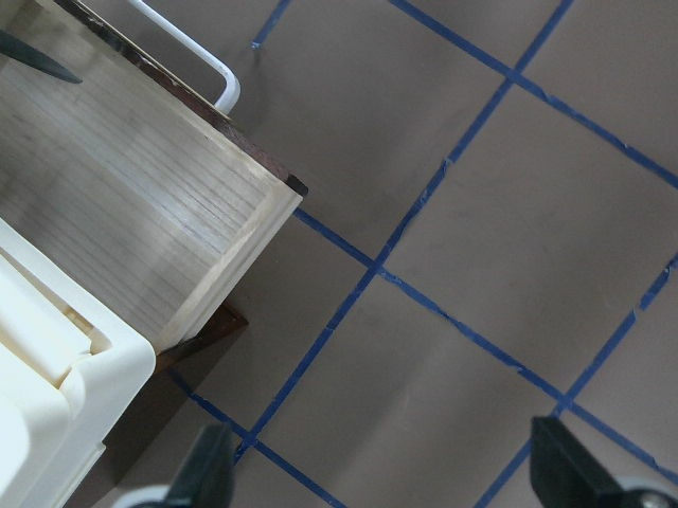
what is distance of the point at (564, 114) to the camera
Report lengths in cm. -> About 48.6cm
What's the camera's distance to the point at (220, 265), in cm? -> About 36.5cm
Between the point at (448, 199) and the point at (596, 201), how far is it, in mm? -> About 144mm
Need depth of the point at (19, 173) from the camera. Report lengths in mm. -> About 439mm
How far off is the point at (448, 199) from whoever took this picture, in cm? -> About 50.6cm
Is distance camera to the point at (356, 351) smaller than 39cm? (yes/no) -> No
